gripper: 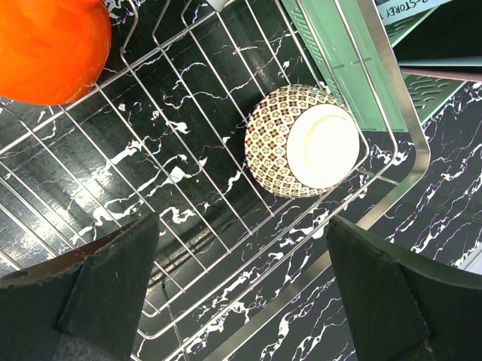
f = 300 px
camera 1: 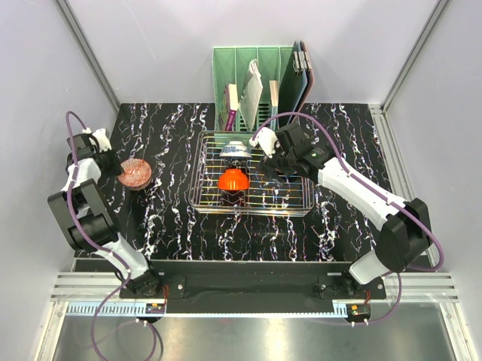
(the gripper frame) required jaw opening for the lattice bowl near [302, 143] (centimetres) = 10
